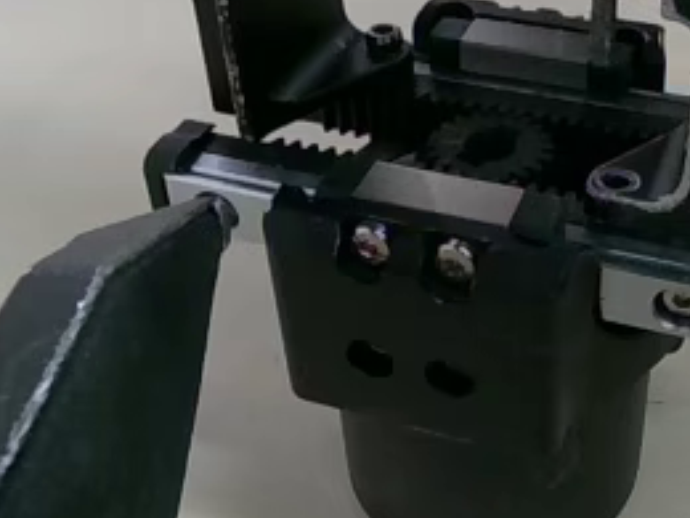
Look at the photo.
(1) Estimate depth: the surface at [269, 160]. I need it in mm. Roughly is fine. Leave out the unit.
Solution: 122
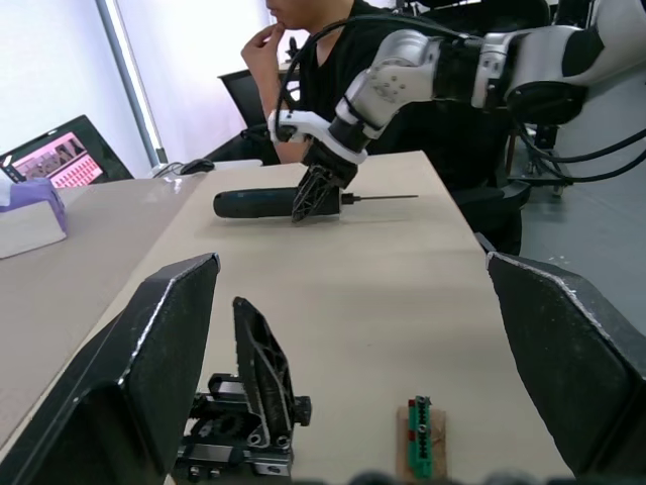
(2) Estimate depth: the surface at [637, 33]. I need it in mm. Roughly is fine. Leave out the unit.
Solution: 261
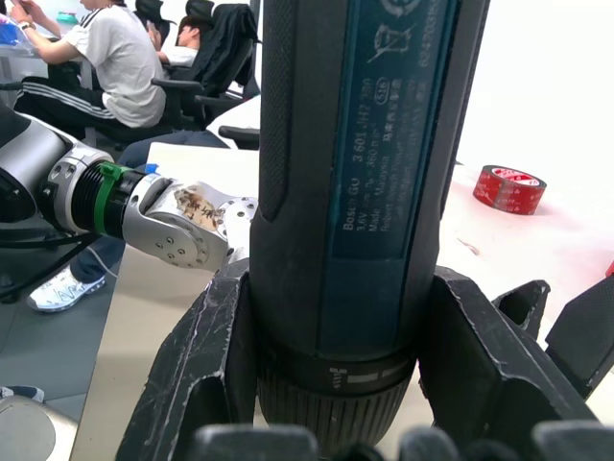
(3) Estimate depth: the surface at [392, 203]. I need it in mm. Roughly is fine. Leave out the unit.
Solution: 61
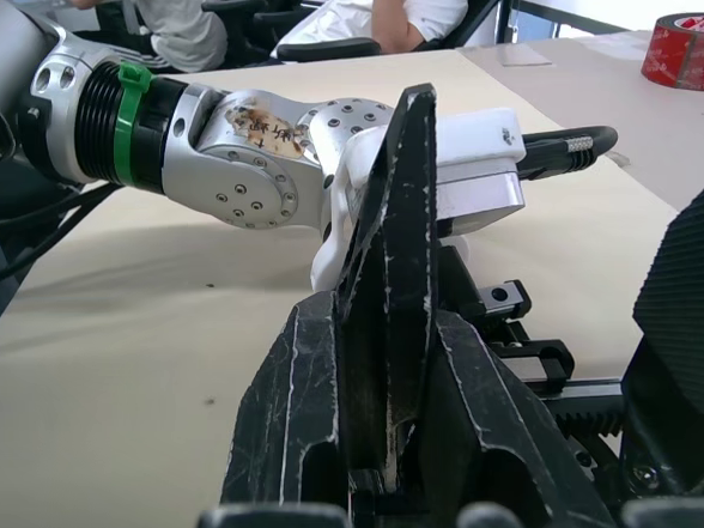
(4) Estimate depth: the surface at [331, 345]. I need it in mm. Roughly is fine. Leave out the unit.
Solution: 71
